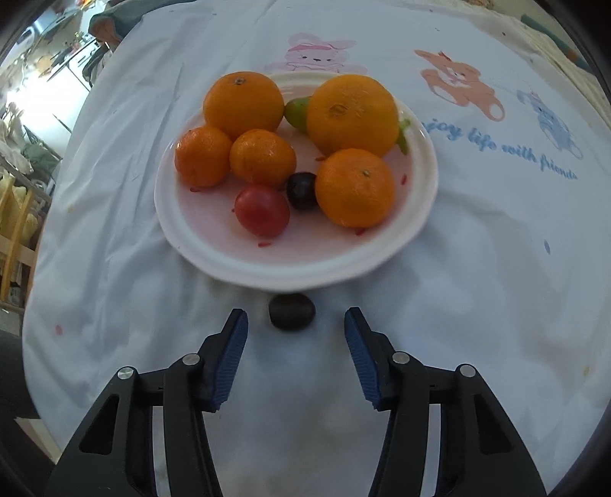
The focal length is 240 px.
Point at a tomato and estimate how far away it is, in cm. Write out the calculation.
Pixel: (262, 209)
Opposite edges: (234, 205), (289, 216)
Span in pixels = sqrt((289 - 234)^2 + (216 - 205)^2) = 56 px
Actual span: about 3.2 cm
Depth = focal length * actual span / span in pixels = 240 * 3.2 / 56 = 13.7 cm
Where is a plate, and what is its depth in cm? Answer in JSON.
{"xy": [315, 252], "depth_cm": 13.1}
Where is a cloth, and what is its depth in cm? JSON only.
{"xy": [493, 247], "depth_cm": 11.1}
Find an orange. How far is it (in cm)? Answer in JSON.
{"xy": [355, 183], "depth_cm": 11.1}
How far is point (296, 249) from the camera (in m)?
0.137
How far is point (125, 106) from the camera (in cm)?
21.7
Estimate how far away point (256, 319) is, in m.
0.128
